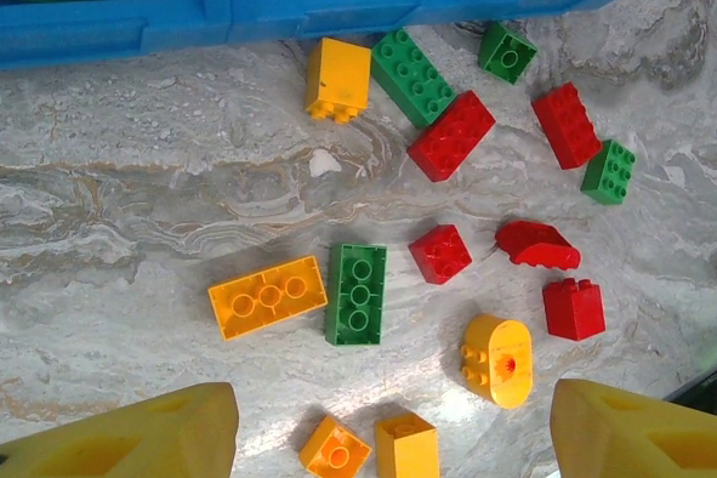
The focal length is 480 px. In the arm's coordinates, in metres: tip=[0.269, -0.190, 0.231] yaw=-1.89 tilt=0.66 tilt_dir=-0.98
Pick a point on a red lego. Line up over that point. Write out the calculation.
Red lego: at (445, 143)
Where the gripper would land: (244, 309)
Gap right in the image ≈ 0.136 m
Gap up in the image ≈ 0.109 m
Image right, in the arm's axes = (cos(yaw), sin(yaw)) = (cos(-1.89), sin(-1.89)) = (-0.314, -0.949)
Image up, in the arm's axes = (-sin(yaw), cos(yaw)) = (0.949, -0.314)
Move = gap right * image right + gap up * image up = 0.136 * (-0.314, -0.949) + 0.109 * (0.949, -0.314) = (0.061, -0.163) m
Goal = tip + move = (0.269, -0.190) + (0.061, -0.163) = (0.330, -0.353) m
Distance to move = sqrt(0.061^2 + (-0.163)^2) = 0.174 m
Lined up already (within 0.02 m)? 0.174 >= 0.02, so no
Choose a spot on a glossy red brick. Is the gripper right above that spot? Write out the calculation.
Glossy red brick: at (440, 252)
Where the gripper would land: (244, 309)
Gap right in the image ≈ 0.130 m
Gap up in the image ≈ 0.033 m
Image right, in the arm's axes = (cos(yaw), sin(yaw)) = (cos(-1.89), sin(-1.89)) = (-0.314, -0.949)
Image up, in the arm's axes = (-sin(yaw), cos(yaw)) = (0.949, -0.314)
Move = gap right * image right + gap up * image up = 0.130 * (-0.314, -0.949) + 0.033 * (0.949, -0.314) = (-0.010, -0.134) m
Goal = tip + move = (0.269, -0.190) + (-0.010, -0.134) = (0.259, -0.324) m
Distance to move = sqrt((-0.010)^2 + (-0.134)^2) = 0.134 m
Lined up (within 0.02 m)? 0.134 >= 0.02, so no
